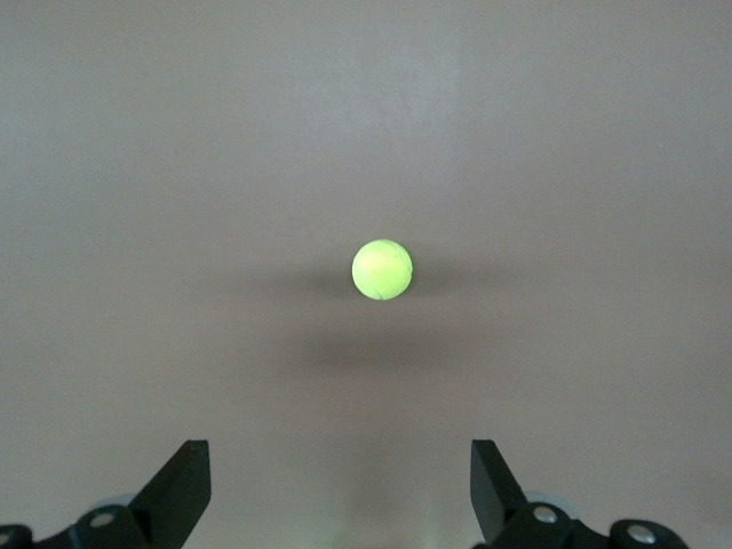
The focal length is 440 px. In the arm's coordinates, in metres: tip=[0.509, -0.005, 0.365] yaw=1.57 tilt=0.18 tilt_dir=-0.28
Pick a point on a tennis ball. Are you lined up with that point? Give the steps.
Tennis ball: pixel (382, 263)
Going straight down, the gripper lands at: (374, 259)
Error right in the picture ~ 0.009 m
Error up in the picture ~ -0.005 m
Picture right, in the arm's axes = (cos(yaw), sin(yaw)) = (cos(1.57), sin(1.57)) = (0.001, 1.000)
Picture up, in the arm's axes = (-sin(yaw), cos(yaw)) = (-1.000, 0.001)
Move = error right * picture right + error up * picture up = 0.009 * (0.001, 1.000) + (-0.005) * (-1.000, 0.001) = (0.005, 0.009) m
New position = tip + move = (0.509, -0.005) + (0.005, 0.009) = (0.514, 0.004) m
Distance to move = sqrt(0.005**2 + 0.009**2) = 0.010 m
Lined up (within 0.02 m)? 0.010 < 0.02, so yes
